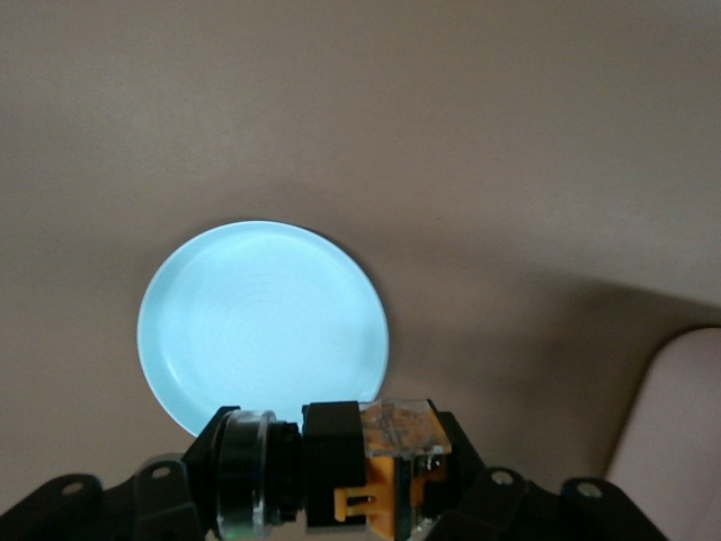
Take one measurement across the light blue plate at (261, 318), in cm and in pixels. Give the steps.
Physical size ≈ 18.3 cm
Edge pixels: (138, 337), (382, 310)
Size in pixels = √((382 - 138)² + (337 - 310)²) = 245 px
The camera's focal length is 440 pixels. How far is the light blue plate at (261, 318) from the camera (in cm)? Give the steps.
Distance = focal length × physical size / size in pixels = 440 × 18.3 / 245 = 32.9 cm
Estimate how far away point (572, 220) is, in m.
0.33
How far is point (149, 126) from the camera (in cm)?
30.8
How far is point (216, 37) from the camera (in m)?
0.30
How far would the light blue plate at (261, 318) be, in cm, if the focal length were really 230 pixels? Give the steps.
Distance = focal length × physical size / size in pixels = 230 × 18.3 / 245 = 17.2 cm
